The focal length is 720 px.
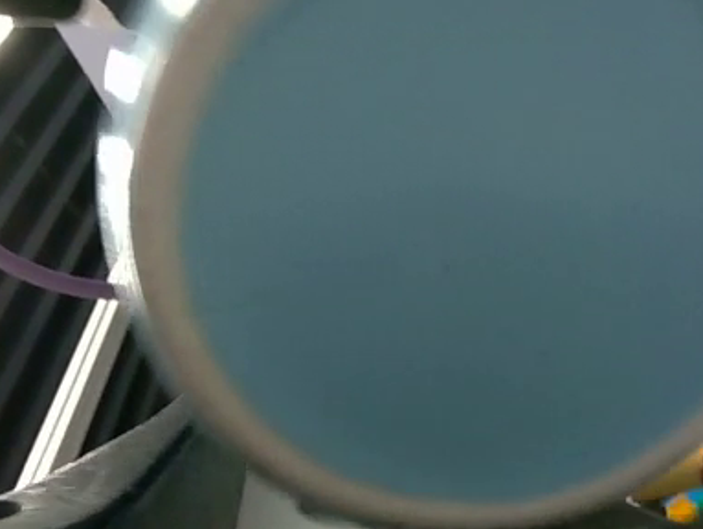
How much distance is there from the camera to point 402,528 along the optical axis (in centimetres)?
6.4

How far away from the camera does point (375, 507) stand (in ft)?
0.207

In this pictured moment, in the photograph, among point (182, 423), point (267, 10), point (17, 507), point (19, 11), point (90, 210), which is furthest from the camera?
point (90, 210)

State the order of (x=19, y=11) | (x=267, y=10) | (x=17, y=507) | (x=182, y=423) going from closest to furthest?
1. (x=267, y=10)
2. (x=17, y=507)
3. (x=182, y=423)
4. (x=19, y=11)

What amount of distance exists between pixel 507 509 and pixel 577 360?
0.015 meters

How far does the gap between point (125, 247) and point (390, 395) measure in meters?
0.024

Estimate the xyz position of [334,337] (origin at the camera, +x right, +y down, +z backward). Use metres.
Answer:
(-0.001, 0.006, -0.058)

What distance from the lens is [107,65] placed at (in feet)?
2.299

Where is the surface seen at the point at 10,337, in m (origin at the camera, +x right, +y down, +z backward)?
(-1.040, 0.221, -2.195)

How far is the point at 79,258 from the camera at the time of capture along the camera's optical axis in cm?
245.7

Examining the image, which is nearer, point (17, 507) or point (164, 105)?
point (164, 105)

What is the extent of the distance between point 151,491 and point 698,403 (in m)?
0.058

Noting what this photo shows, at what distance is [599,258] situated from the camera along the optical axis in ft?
0.188

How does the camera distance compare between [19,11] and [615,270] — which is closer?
[615,270]

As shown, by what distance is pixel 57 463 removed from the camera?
0.729 metres

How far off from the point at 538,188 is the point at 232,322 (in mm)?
26

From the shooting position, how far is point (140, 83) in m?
0.050

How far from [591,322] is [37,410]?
2.416 metres

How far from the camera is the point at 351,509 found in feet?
0.207

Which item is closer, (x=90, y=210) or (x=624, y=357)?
(x=624, y=357)

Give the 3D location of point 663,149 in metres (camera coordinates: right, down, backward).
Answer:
(0.024, -0.009, -0.055)

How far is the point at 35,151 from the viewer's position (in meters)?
2.387
